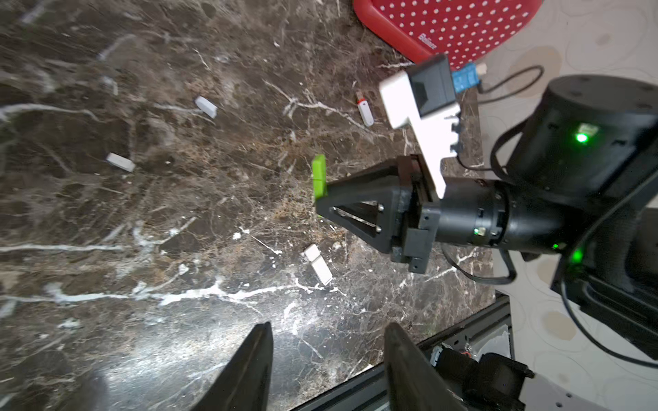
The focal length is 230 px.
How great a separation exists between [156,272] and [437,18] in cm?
51.4

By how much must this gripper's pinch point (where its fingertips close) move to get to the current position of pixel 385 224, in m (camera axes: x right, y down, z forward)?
(0.051, -0.035, 0.102)

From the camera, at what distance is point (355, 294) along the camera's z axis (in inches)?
14.31

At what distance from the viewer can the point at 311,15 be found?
0.35 m

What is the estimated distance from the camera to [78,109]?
21.7 centimetres

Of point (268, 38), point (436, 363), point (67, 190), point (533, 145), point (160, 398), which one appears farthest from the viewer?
point (436, 363)

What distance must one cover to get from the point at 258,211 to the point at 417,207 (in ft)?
0.64

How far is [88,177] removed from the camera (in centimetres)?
21.7

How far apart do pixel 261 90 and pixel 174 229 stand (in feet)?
0.64

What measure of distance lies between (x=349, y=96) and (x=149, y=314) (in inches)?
14.96

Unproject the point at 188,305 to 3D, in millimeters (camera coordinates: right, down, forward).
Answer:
(-150, 102, 250)

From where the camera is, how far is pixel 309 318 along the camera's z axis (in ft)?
1.05

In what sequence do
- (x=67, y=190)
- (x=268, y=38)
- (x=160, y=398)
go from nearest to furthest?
(x=67, y=190) → (x=160, y=398) → (x=268, y=38)

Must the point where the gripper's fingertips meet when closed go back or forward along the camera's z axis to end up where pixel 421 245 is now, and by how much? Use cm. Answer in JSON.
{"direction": "forward", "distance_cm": 8.2}

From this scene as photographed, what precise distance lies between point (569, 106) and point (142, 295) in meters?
0.36

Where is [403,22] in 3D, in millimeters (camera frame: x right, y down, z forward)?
(129, -288, 385)

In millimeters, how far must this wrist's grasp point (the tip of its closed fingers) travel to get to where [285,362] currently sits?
254

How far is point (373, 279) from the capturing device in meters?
0.38

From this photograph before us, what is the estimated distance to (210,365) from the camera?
0.26m

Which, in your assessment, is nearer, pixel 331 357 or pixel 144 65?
pixel 144 65

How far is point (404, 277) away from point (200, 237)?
13.29 inches

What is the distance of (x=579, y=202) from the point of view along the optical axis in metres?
0.15

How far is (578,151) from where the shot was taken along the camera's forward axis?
0.429 ft

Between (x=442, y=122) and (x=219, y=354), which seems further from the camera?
(x=219, y=354)

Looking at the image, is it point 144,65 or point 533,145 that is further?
point 144,65

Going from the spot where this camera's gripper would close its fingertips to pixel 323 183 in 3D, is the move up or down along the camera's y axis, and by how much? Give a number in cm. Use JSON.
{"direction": "up", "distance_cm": 7.0}

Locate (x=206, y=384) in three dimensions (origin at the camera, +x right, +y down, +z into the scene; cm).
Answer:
(-13.2, 18.6, 25.5)
